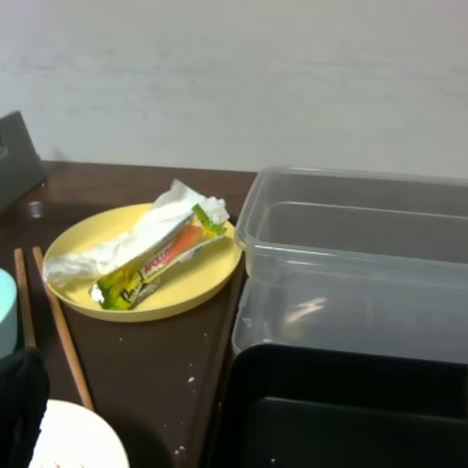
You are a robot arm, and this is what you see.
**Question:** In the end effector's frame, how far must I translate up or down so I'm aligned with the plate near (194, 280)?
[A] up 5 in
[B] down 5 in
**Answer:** [B]

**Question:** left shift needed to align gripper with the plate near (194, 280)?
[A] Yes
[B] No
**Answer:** [A]

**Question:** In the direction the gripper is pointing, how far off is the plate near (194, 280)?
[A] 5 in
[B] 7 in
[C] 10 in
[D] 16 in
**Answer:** [C]

